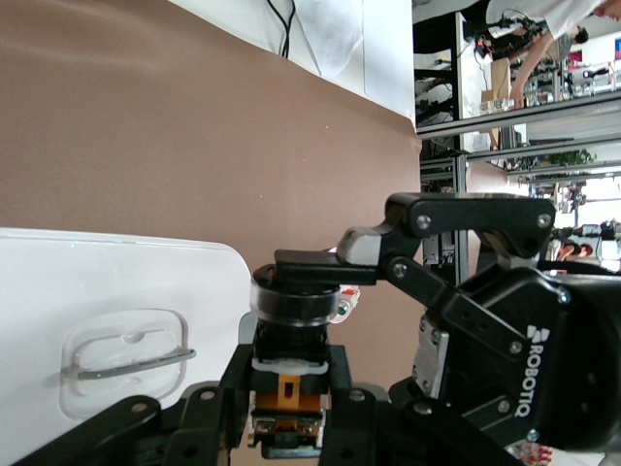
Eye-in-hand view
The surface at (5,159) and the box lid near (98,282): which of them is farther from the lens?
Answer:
The surface at (5,159).
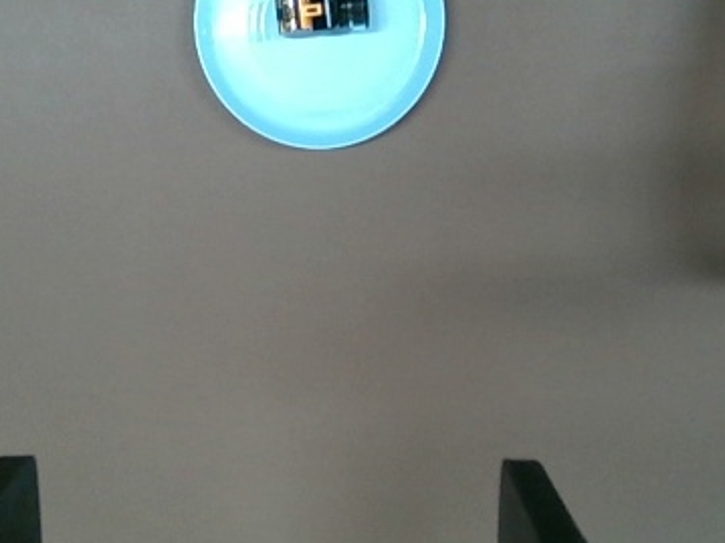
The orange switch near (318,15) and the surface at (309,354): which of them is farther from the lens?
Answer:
The surface at (309,354).
